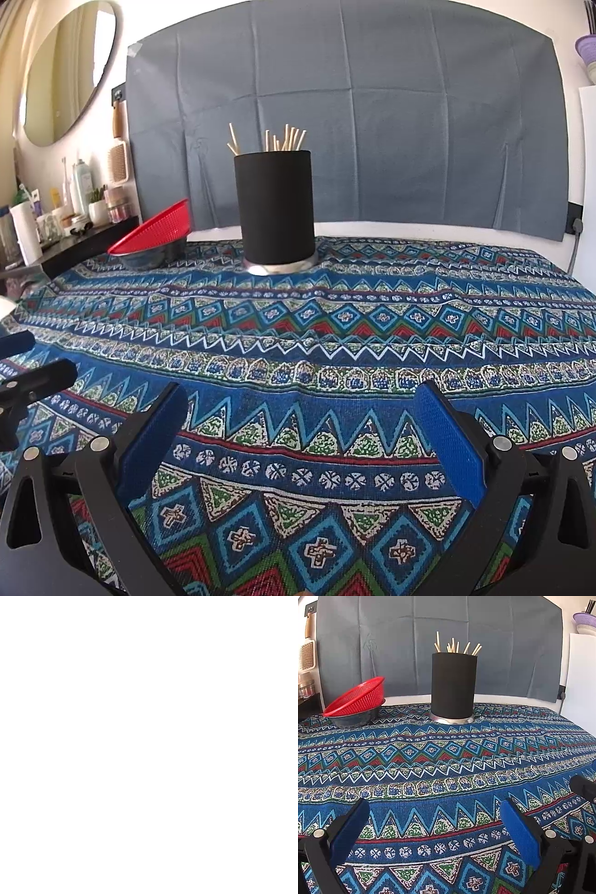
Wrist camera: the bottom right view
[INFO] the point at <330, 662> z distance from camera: 43.2 centimeters
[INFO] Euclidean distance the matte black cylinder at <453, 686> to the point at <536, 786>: 25.6 centimeters
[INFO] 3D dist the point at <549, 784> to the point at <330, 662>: 73.2 centimeters
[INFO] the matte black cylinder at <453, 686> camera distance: 33.8 centimeters
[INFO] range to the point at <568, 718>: 76.5 centimeters
